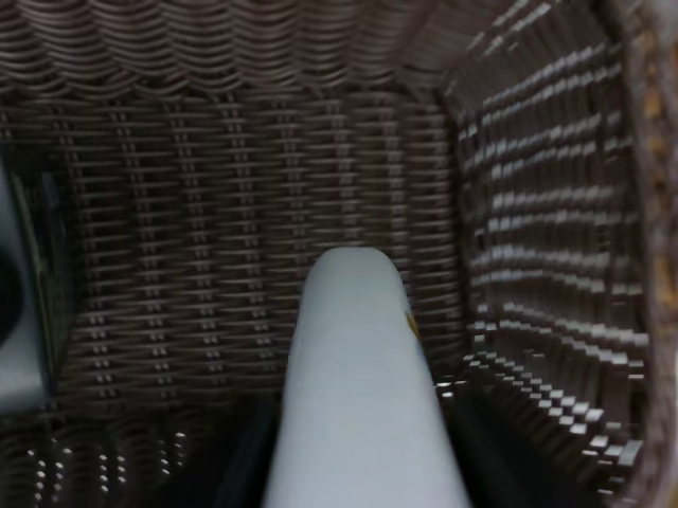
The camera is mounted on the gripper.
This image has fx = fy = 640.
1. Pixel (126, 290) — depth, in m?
approximately 0.254 metres
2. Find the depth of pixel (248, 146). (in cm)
approximately 25.8 centimetres
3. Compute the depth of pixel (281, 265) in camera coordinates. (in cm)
approximately 26.7 centimetres
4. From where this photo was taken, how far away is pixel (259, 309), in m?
approximately 0.267 metres
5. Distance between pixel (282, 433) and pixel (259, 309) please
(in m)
approximately 0.157 metres
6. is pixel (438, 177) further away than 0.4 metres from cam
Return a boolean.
false
